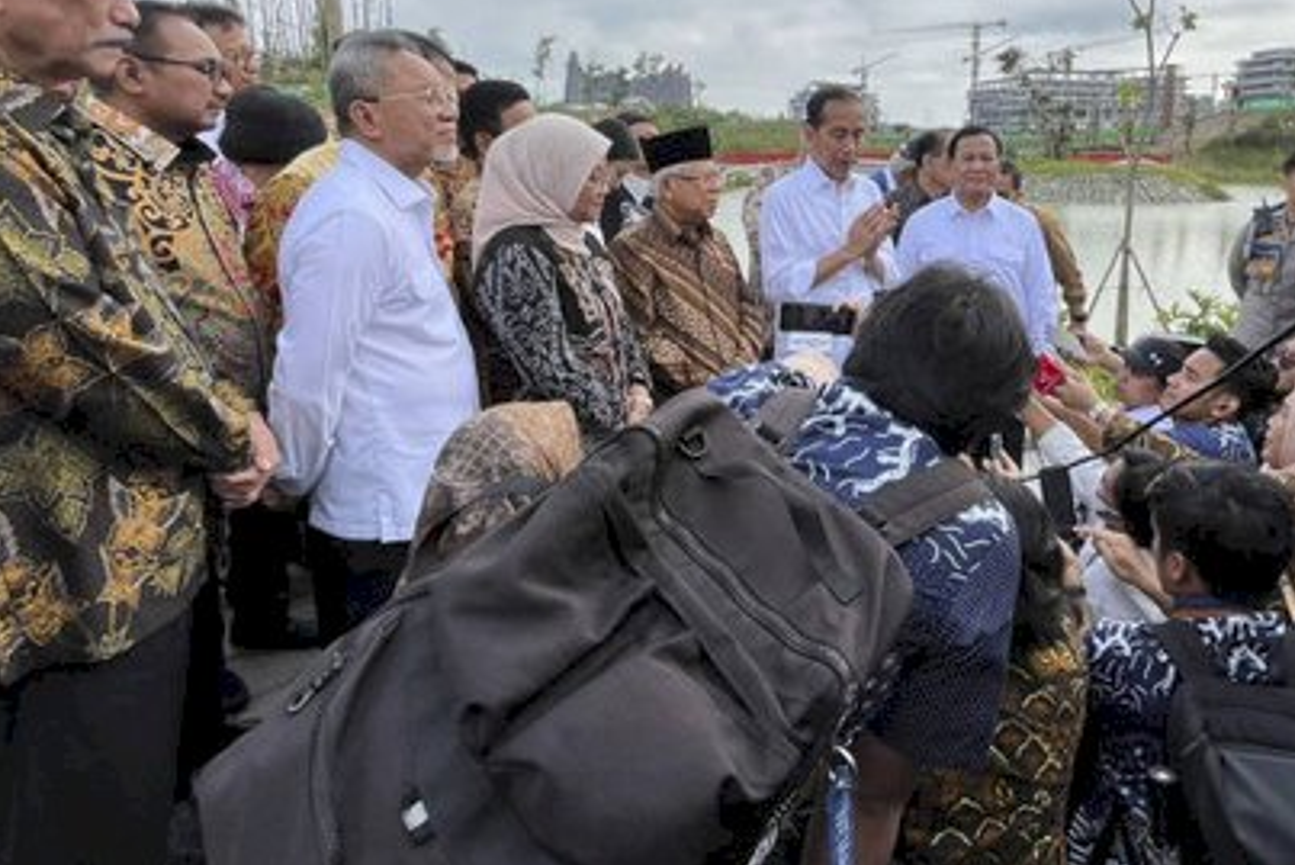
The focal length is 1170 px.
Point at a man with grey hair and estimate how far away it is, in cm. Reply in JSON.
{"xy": [371, 329], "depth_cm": 228.9}
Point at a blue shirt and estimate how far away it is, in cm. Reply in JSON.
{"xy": [933, 561], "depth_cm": 149.4}
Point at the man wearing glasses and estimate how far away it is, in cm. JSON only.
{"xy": [184, 258], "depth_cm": 241.0}
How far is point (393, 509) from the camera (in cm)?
230.9
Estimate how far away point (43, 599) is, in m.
1.687
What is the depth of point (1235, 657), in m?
1.863
